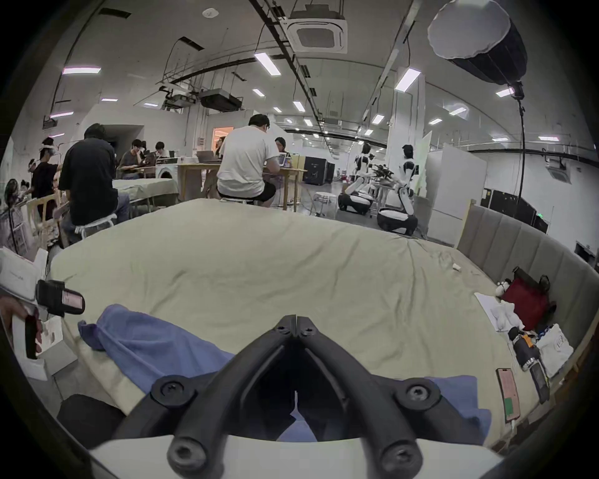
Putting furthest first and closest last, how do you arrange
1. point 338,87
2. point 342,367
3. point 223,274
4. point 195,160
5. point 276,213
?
point 338,87 → point 195,160 → point 276,213 → point 223,274 → point 342,367

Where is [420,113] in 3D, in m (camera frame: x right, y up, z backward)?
(3.913, 4.120, -3.898)

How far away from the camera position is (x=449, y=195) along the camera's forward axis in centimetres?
226.8

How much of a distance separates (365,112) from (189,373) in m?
8.699

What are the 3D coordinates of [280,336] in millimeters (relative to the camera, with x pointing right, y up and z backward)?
(-10, -51, -84)

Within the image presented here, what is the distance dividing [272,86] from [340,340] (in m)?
8.392

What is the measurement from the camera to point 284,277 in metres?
0.478

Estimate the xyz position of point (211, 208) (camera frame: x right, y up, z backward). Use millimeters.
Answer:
(-554, 200, -1023)

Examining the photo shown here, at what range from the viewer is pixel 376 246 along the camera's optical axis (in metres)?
0.778

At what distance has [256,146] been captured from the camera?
1.302 m

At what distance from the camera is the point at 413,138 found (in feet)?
14.215

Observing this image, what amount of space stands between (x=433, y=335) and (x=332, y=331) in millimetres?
262

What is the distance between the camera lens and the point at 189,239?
1.967ft

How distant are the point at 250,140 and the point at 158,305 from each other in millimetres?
1403

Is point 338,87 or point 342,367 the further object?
point 338,87

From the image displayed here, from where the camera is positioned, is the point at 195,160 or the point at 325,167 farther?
the point at 325,167

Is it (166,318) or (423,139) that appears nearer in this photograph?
(166,318)

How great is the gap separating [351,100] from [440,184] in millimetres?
6271

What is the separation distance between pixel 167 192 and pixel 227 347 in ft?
6.904

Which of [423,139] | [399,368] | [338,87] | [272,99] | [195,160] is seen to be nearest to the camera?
[399,368]

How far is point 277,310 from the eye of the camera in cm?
36.0

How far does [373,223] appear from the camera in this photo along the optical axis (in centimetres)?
312.6

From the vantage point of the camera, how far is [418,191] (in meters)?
2.906
